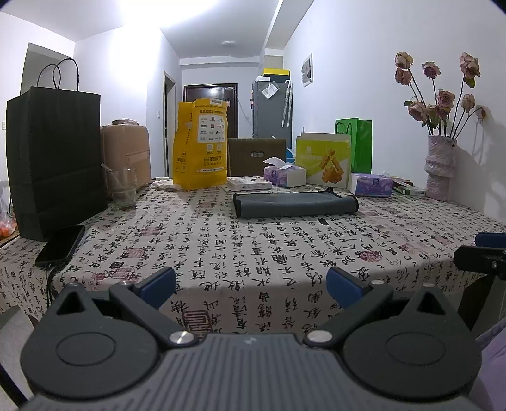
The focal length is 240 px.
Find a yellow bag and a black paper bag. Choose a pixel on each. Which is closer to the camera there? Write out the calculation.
Yellow bag: pixel (201, 145), depth ≈ 73.8 cm
Black paper bag: pixel (57, 158), depth ≈ 36.9 cm
Compare the depths: 36.9 < 73.8
Closer to the camera: black paper bag
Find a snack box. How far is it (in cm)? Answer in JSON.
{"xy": [323, 160], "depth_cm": 82.8}
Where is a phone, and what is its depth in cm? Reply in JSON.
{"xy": [60, 245], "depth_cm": 32.6}
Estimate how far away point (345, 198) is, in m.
0.539
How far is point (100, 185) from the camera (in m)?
0.535
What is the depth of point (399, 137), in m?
1.040
